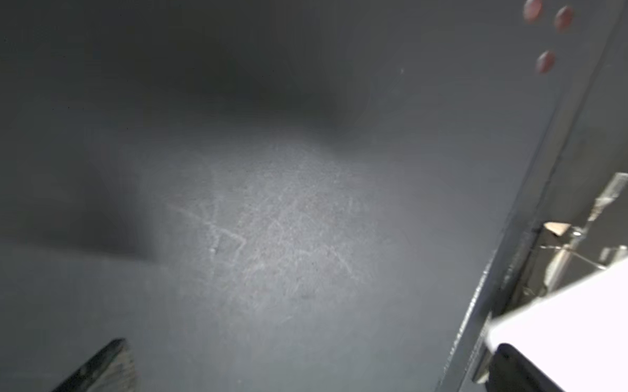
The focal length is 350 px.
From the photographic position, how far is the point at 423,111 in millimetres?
127

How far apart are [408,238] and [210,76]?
3.90 inches

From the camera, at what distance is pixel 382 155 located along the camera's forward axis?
0.431ft

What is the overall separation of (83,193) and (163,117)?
3.4 cm

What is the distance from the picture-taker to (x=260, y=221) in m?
0.133

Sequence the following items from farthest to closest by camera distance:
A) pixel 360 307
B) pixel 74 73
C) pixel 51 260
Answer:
pixel 360 307 → pixel 51 260 → pixel 74 73

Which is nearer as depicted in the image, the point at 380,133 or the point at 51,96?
the point at 51,96

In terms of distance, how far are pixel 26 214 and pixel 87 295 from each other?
33 mm

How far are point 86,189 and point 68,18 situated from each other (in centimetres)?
4.7

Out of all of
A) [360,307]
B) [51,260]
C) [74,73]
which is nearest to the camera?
[74,73]

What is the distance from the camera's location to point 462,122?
133 millimetres

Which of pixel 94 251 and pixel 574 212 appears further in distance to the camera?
pixel 574 212

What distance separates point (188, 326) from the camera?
144 millimetres

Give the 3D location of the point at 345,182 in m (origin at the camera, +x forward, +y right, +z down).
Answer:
(0.133, 0.012, -0.005)

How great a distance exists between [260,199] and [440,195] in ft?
0.242

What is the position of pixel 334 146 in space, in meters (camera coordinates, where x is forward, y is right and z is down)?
(0.126, 0.007, -0.017)

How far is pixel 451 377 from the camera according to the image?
0.662 ft

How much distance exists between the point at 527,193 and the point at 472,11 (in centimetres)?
8.4

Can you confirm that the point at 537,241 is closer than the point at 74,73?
No

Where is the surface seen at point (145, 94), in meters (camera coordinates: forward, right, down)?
(0.105, -0.050, -0.029)

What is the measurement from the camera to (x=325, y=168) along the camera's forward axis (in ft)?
0.422

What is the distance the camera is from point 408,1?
0.110 m

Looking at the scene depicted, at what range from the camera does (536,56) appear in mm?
129
